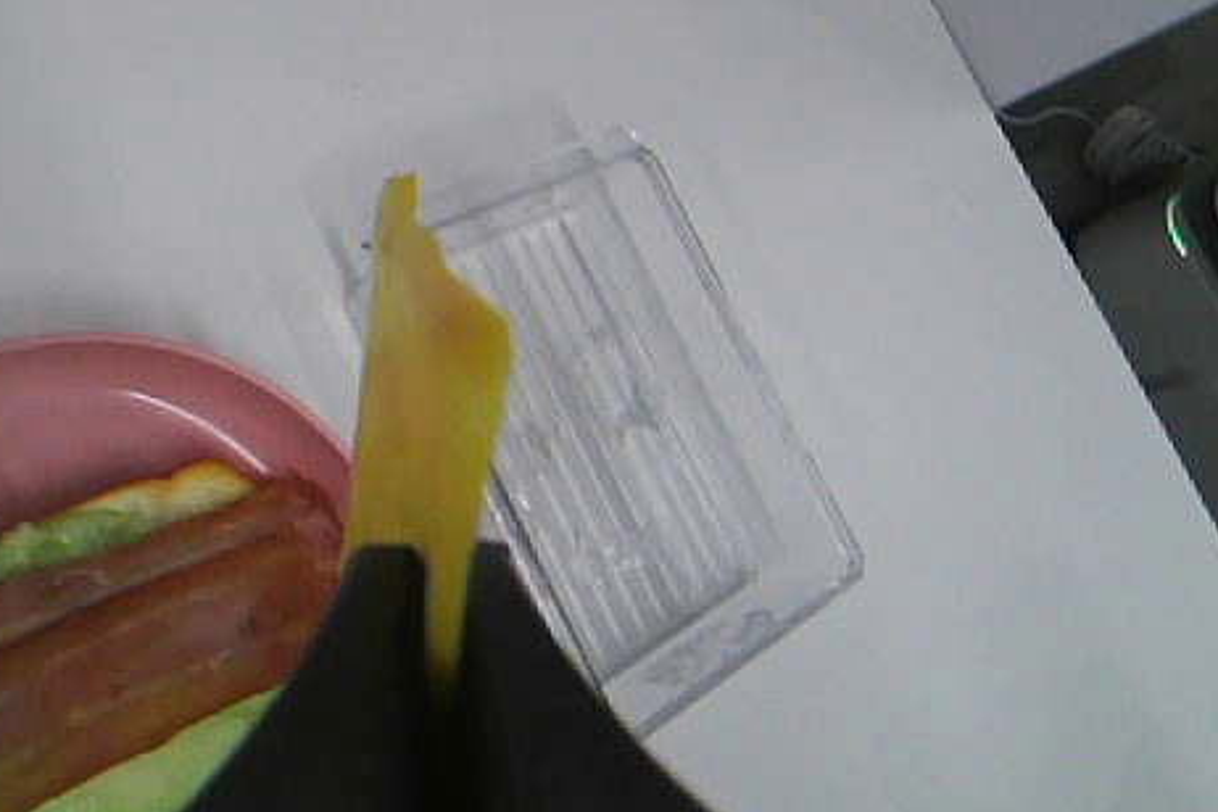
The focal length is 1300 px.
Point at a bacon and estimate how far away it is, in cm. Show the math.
Position in the image: (6, 728)
Edges: (89, 608), (158, 741)
Apparent size = √((158 − 89)² + (741 − 608)²) = 150 px
Actual size ≈ 4.3 cm
Depth = focal length × actual size ÷ apparent size = 1300 × 4.3 ÷ 150 = 37.3 cm
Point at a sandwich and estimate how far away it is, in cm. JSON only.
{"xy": [51, 689], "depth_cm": 36.0}
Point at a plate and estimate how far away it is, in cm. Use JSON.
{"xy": [17, 431], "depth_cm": 40.6}
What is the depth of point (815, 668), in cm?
53.2
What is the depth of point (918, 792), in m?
0.54
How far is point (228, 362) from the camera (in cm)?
41.8
